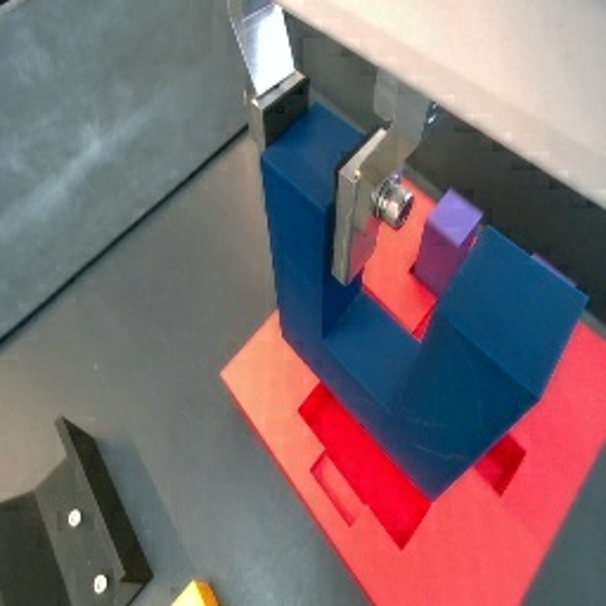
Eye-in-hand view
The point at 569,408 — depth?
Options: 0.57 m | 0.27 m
0.27 m
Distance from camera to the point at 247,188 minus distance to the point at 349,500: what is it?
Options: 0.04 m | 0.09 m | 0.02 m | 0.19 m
0.19 m
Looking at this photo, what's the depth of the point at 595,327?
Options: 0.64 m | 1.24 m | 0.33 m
0.33 m
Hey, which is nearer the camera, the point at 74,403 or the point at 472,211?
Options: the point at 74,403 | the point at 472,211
the point at 472,211
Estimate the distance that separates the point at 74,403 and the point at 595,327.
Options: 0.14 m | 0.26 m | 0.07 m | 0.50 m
0.50 m
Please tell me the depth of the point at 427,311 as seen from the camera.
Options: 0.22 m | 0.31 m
0.31 m
